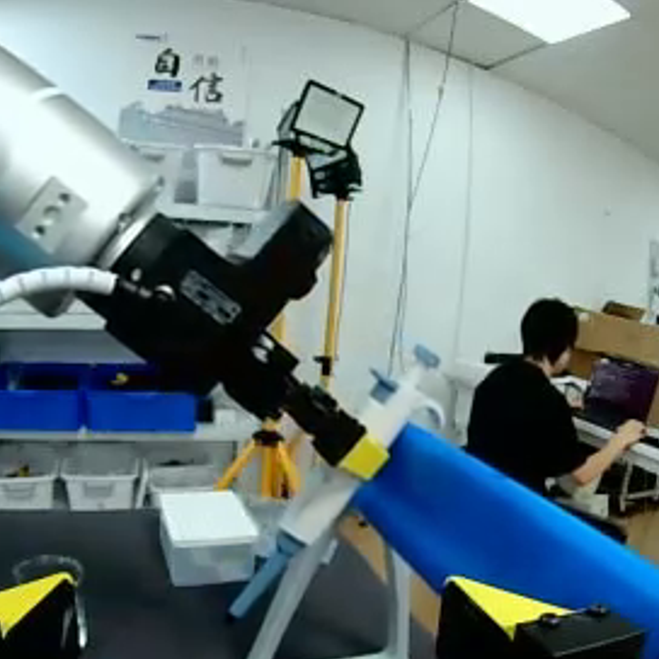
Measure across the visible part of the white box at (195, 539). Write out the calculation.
Real span ≈ 10.8 cm
Endpoints: (161, 539), (255, 539)
Span in pixels = 255 - 161 = 94 px
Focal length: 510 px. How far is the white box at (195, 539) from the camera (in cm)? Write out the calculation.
Distance from the camera = focal length × real span / span in pixels = 510 × 10.8 / 94 = 58.6 cm
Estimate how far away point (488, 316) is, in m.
2.798
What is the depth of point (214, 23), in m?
2.020
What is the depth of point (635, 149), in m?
2.835
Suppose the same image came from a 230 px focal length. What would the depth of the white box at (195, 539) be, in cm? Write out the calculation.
Distance from the camera = focal length × real span / span in pixels = 230 × 10.8 / 94 = 26.4 cm
